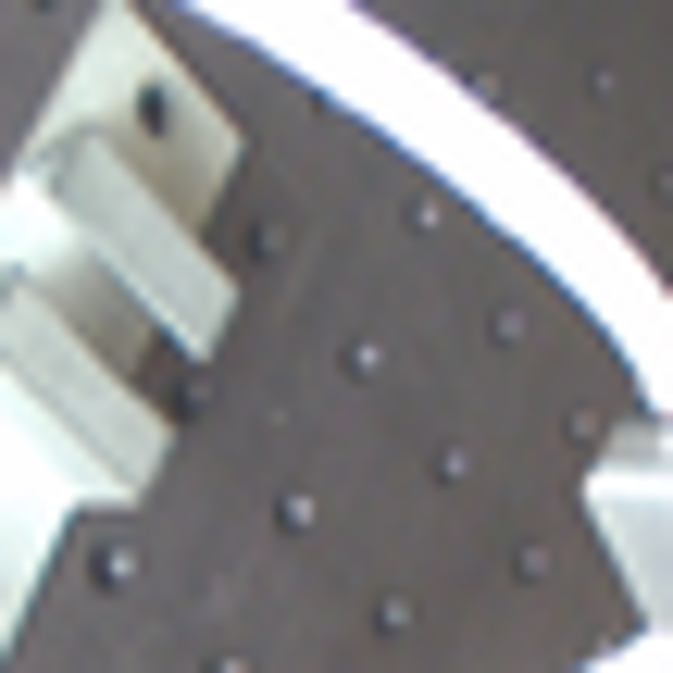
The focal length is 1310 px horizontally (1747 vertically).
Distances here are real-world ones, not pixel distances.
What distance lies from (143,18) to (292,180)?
3.4cm

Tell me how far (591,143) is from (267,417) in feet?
0.298

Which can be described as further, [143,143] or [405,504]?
[405,504]

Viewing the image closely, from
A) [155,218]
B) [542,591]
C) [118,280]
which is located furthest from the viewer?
[542,591]

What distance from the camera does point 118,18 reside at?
0.669 feet

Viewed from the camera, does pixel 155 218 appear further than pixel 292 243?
No

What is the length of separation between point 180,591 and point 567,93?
4.54 inches

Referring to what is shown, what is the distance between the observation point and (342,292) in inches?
9.03

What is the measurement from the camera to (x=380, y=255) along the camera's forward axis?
23.4 cm

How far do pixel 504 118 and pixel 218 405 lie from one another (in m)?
0.078

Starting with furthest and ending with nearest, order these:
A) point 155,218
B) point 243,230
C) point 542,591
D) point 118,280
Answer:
1. point 542,591
2. point 243,230
3. point 118,280
4. point 155,218

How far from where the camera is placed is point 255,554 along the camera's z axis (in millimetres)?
216

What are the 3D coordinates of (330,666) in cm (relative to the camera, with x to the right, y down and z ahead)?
(-0.1, 4.3, 22.3)

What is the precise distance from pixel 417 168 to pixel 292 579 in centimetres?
6.2

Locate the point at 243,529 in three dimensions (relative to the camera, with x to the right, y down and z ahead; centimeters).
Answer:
(-1.5, 2.4, 21.5)

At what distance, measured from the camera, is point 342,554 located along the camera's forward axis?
22.6 centimetres

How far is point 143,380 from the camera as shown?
0.675ft

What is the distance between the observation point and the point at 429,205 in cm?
24.2

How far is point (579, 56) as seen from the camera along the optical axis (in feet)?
0.879

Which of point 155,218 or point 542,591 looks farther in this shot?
point 542,591

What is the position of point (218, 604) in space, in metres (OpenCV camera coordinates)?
(-0.019, 0.033, 0.211)

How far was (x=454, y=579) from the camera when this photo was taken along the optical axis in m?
0.240

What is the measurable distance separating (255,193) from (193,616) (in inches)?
2.13
